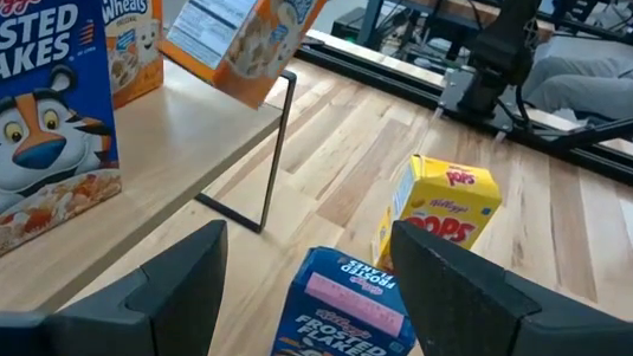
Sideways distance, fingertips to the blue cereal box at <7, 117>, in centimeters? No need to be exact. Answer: left by 11 centimetres
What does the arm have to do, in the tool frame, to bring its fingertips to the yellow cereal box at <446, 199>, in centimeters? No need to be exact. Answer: right by 13 centimetres, then down by 8 centimetres, then forward by 20 centimetres
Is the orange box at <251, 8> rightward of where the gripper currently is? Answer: no
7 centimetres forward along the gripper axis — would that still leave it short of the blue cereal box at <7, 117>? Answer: no
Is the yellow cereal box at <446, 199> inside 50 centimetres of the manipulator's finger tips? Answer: yes
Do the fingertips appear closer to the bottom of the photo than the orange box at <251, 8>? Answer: yes
